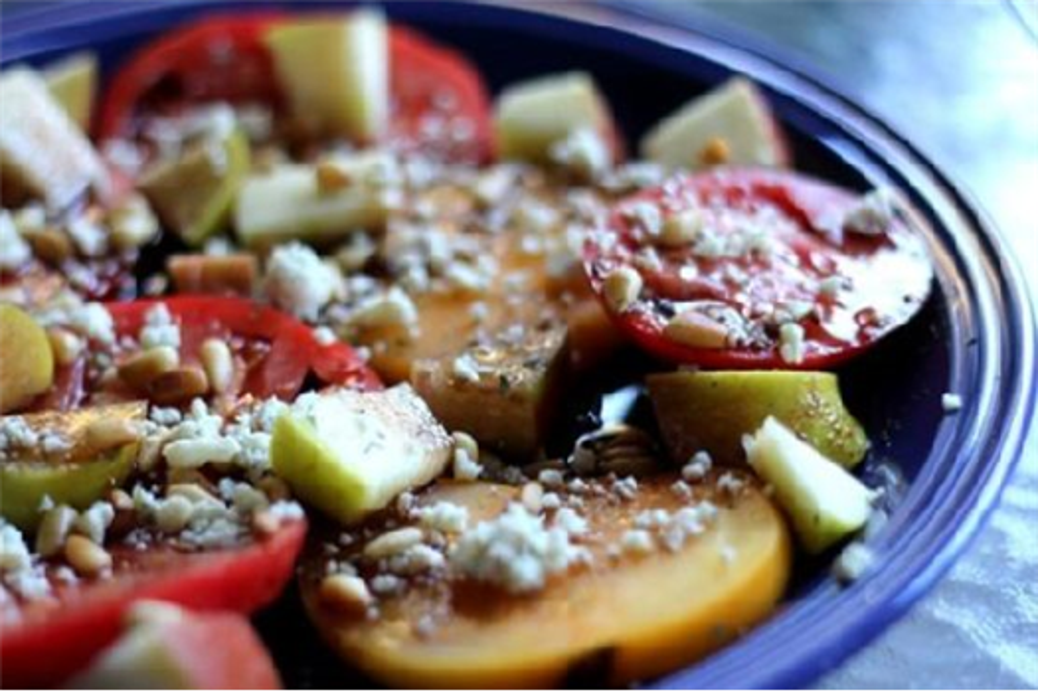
farther from viewpoint the white cheese crumble @ (515, 552) vs the red tomato slice @ (248, 78)	The red tomato slice.
viewer distance to the green apple chunk @ (748, 408)	14.4in.
distance between the green apple chunk @ (748, 408) and the white cheese crumble @ (515, 552)	1.9in.
the spot at (635, 97) depth (from camera)	18.4in.
